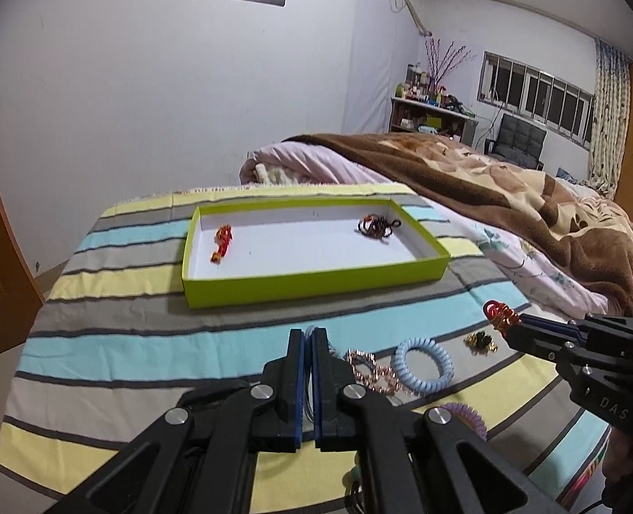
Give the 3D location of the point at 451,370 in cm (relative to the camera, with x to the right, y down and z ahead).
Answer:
(11.1, 9.2, 19.3)

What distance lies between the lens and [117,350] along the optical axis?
17.7 centimetres

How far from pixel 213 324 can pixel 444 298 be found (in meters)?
0.23

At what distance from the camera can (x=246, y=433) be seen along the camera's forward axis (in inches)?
2.30

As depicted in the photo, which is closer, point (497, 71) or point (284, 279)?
point (284, 279)

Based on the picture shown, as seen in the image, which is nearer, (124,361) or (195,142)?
(124,361)

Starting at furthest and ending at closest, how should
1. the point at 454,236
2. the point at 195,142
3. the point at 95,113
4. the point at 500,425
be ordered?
the point at 195,142 > the point at 95,113 > the point at 454,236 > the point at 500,425

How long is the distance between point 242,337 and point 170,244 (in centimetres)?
17.3

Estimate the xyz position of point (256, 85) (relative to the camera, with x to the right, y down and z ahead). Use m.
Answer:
(-0.301, -0.895, 1.216)

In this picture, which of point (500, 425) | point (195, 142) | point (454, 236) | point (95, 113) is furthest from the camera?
point (195, 142)

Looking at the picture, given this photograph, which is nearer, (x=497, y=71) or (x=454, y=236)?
(x=454, y=236)

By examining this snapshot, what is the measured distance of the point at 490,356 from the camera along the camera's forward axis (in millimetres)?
213

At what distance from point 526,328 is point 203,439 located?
183mm

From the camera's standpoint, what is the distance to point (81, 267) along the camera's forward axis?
24.8cm

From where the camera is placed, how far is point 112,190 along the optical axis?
3.078 feet

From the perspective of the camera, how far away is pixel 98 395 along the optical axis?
140mm

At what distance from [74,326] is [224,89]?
128.8 cm

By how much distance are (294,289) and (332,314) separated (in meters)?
0.04

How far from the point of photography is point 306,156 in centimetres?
68.0

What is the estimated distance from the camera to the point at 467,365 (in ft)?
0.67

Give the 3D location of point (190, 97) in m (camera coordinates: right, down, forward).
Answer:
(-0.561, -0.729, 1.003)

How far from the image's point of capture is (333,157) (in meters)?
0.67

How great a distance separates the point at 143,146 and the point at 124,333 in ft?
3.65
